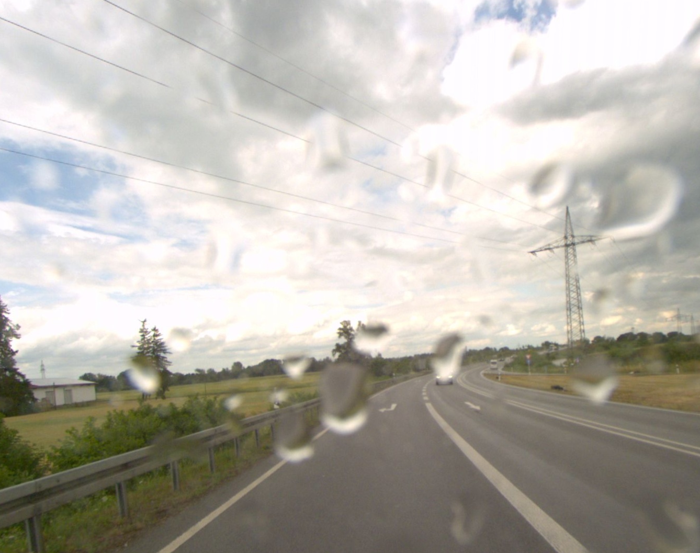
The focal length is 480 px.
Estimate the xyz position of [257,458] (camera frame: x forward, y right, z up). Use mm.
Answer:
(9756, -1926, -3806)

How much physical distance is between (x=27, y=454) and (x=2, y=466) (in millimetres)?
596

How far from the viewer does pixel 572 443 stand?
9.59m

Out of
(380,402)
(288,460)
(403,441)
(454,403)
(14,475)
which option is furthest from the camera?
(380,402)

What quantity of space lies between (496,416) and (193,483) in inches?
450

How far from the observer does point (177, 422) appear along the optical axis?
466 inches

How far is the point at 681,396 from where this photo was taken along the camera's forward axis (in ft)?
69.2

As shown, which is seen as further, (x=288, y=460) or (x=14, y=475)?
(x=288, y=460)

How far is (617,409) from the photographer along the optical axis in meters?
16.4

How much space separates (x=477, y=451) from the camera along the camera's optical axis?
9.06 metres

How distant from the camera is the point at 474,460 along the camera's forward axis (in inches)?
318

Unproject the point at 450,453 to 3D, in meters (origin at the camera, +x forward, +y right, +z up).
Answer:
(8.92, 2.05, -3.49)

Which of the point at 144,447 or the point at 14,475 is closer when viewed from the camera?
the point at 14,475

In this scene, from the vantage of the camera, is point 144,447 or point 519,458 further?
point 144,447

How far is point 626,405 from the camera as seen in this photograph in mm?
18003

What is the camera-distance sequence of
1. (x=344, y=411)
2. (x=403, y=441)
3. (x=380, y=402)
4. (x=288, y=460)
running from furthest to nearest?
(x=380, y=402) > (x=344, y=411) > (x=403, y=441) > (x=288, y=460)

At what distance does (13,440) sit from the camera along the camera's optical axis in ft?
27.2

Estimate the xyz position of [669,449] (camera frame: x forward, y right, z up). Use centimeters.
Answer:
(826, 624, -326)

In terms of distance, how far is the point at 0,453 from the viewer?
8.22 metres

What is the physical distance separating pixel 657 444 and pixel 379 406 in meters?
14.9

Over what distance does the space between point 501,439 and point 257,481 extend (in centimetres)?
596

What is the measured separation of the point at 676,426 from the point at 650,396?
42.9 ft

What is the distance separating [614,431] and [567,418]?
357cm
